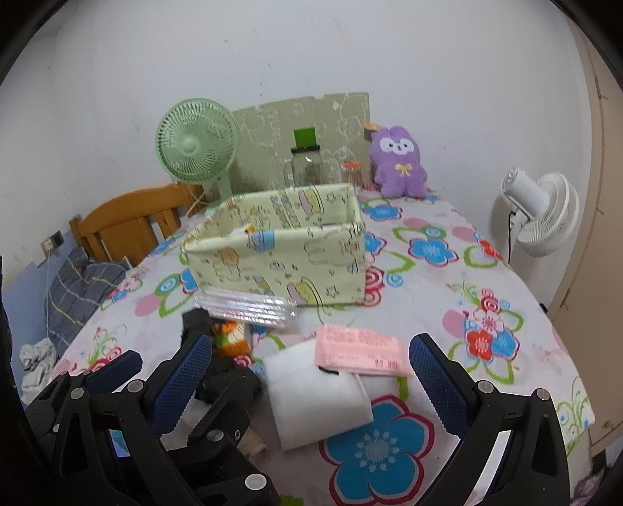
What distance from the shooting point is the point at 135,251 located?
34.28 inches

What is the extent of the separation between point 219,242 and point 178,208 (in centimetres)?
69.3

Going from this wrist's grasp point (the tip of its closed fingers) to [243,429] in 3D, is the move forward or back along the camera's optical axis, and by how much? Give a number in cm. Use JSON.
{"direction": "back", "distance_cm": 4.4}

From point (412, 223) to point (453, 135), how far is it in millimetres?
418

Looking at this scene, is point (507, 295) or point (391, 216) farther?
point (391, 216)

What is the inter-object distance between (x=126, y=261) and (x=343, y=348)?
3.628 feet

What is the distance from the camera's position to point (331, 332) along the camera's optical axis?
0.625 ft

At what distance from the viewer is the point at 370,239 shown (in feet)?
1.256

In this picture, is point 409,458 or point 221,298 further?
point 221,298

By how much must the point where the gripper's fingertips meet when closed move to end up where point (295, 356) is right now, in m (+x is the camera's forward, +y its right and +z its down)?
(0.061, -0.013, 0.038)

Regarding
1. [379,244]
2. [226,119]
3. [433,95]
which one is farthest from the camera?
[433,95]

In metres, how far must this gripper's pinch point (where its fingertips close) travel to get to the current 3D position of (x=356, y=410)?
0.075

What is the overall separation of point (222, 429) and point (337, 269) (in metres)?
0.183

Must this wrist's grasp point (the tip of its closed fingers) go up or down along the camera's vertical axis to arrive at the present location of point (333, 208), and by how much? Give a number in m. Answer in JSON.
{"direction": "up", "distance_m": 0.124}

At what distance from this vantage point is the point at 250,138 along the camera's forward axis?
63.3 centimetres

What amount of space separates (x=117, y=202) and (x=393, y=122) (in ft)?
3.504

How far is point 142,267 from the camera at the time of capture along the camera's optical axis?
43.0cm

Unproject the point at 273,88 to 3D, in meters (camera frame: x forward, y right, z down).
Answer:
(0.542, -0.104, -0.512)

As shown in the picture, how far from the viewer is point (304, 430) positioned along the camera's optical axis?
14.0 cm

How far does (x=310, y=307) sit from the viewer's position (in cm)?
27.1

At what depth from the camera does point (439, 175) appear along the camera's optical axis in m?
0.630

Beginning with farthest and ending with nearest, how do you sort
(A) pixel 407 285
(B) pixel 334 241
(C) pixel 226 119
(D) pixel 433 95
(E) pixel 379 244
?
(D) pixel 433 95 > (C) pixel 226 119 > (E) pixel 379 244 > (A) pixel 407 285 > (B) pixel 334 241

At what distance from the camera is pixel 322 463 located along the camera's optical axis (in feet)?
0.422

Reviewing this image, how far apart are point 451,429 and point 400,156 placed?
23.13 inches

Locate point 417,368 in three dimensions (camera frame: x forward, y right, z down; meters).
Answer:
(0.099, 0.052, 0.048)

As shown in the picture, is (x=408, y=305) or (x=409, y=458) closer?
(x=409, y=458)

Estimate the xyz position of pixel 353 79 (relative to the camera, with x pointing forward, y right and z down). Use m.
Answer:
(0.509, 0.123, -0.519)
